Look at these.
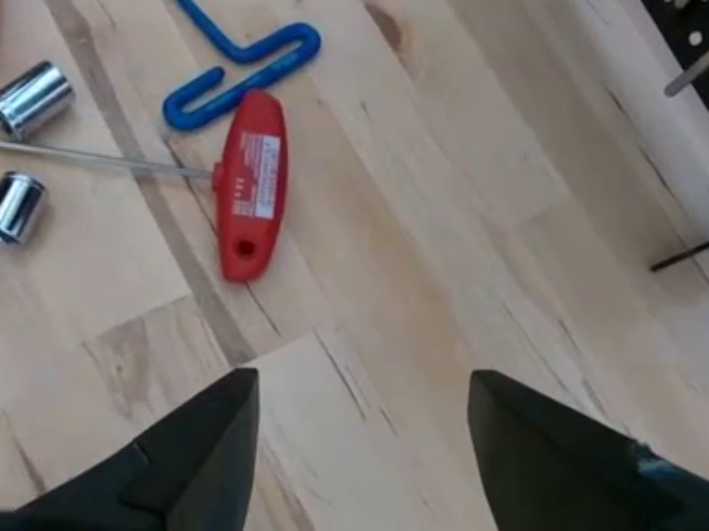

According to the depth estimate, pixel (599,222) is 28 cm from the camera.
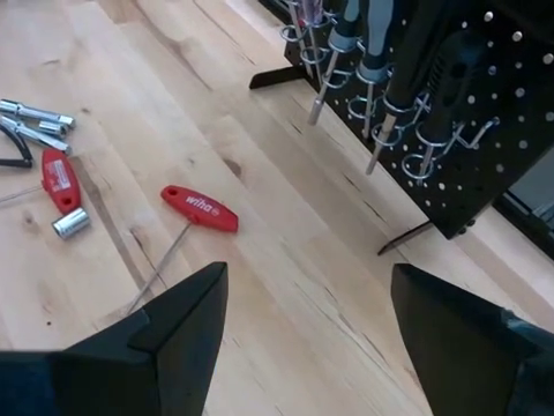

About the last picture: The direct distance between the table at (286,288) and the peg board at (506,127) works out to 21 cm.
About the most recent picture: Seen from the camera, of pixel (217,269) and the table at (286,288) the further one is the table at (286,288).
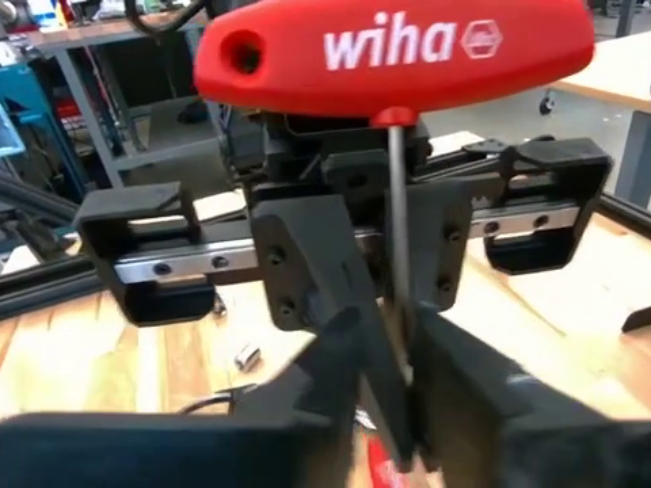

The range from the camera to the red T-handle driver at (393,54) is 9 cm.
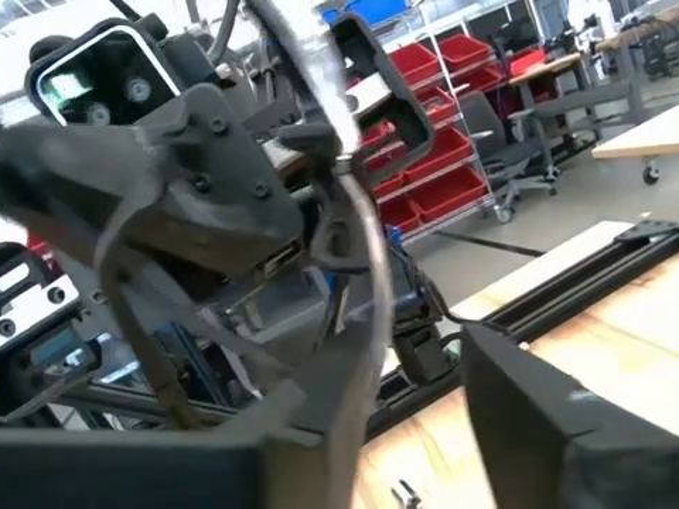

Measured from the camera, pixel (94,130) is 10 cm away.
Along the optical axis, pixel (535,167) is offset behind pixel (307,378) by 396 cm.
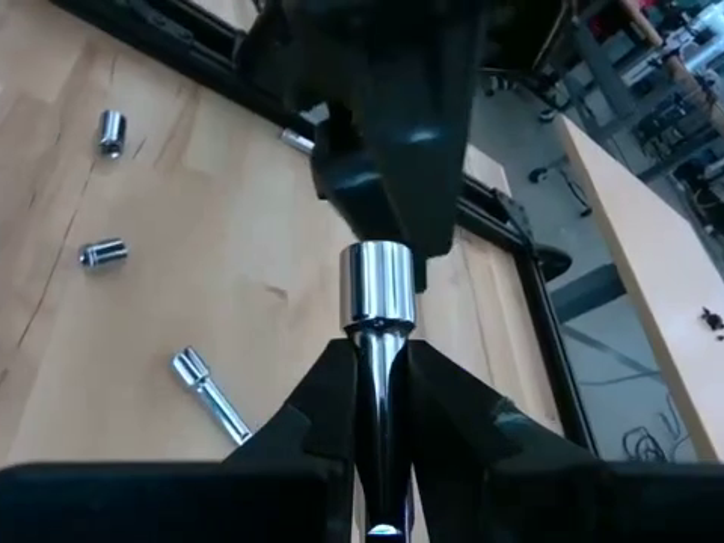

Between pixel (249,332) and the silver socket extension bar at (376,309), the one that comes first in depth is the silver socket extension bar at (376,309).
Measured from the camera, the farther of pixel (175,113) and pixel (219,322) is pixel (175,113).
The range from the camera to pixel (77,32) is 33 cm.
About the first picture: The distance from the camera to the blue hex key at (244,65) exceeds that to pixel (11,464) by 8 cm.
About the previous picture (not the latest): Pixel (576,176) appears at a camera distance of 384 cm.
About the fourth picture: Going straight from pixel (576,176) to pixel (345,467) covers 435 cm.
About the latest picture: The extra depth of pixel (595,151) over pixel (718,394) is 39 cm.
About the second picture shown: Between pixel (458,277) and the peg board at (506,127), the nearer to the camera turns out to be the peg board at (506,127).
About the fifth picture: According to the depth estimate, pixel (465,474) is 6 cm from the camera.
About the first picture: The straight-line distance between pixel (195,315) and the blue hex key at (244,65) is 11 cm.
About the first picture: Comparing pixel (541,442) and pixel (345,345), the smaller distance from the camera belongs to pixel (541,442).
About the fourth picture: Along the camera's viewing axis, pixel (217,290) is 15 cm out.
